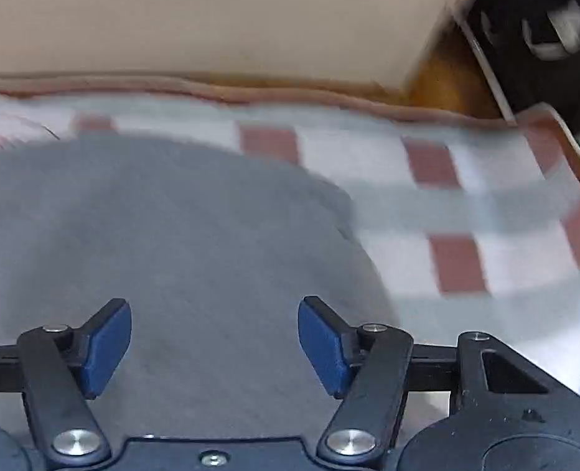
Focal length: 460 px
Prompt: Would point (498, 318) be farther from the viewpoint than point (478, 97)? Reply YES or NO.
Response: NO

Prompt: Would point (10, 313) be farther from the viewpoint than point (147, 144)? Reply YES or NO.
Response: NO

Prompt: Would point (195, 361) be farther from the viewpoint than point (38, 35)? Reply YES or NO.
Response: NO

